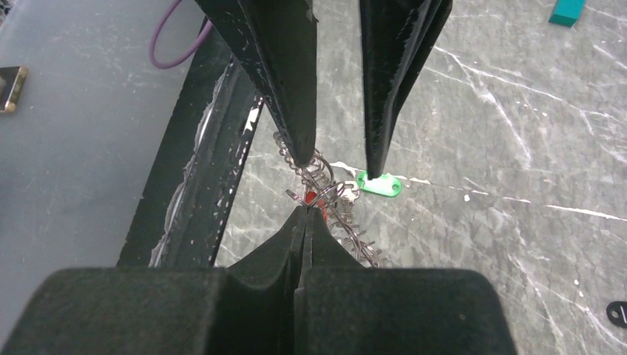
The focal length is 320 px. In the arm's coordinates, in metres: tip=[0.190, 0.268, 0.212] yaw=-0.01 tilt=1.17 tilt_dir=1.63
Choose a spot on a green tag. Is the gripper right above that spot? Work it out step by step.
Green tag: at (386, 186)
Going straight down, the gripper lands at: (346, 248)
Gap right in the image ~ 0.046 m
Gap up in the image ~ 0.065 m
Image right, in the arm's axes = (cos(yaw), sin(yaw)) = (cos(-0.01), sin(-0.01)) = (1.000, -0.010)
Image up, in the arm's axes = (-sin(yaw), cos(yaw)) = (0.010, 1.000)
Move = gap right * image right + gap up * image up = 0.046 * (1.000, -0.010) + 0.065 * (0.010, 1.000) = (0.047, 0.065) m
Target = tip + move = (0.190, 0.268) + (0.047, 0.065) = (0.237, 0.333) m
Distance to move = sqrt(0.047**2 + 0.065**2) = 0.080 m
Lined up (within 0.02 m)? 0.080 >= 0.02, so no
